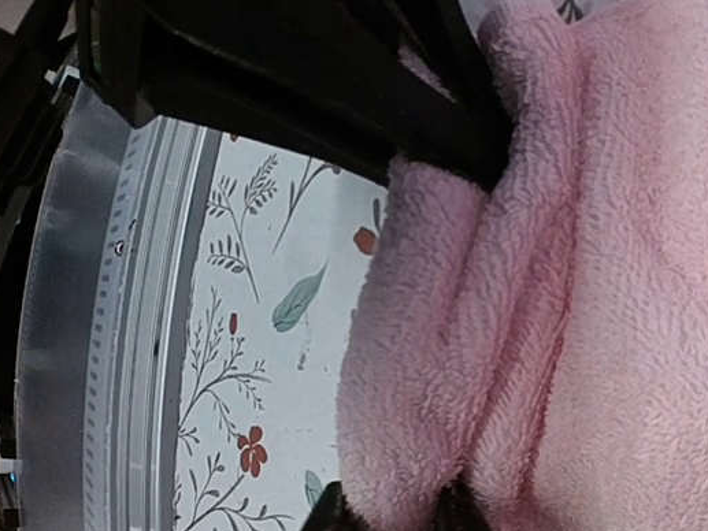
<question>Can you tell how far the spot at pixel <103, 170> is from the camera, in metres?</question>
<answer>~0.353 metres</answer>
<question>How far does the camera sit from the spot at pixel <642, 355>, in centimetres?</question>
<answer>~7.2 centimetres</answer>
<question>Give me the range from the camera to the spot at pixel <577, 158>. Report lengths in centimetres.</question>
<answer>~9.0 centimetres</answer>
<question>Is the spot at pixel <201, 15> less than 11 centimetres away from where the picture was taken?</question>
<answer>yes</answer>
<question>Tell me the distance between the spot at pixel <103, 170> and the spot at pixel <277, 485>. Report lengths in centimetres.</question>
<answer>~31.9 centimetres</answer>
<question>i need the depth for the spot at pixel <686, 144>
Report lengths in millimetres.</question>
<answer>~73 millimetres</answer>
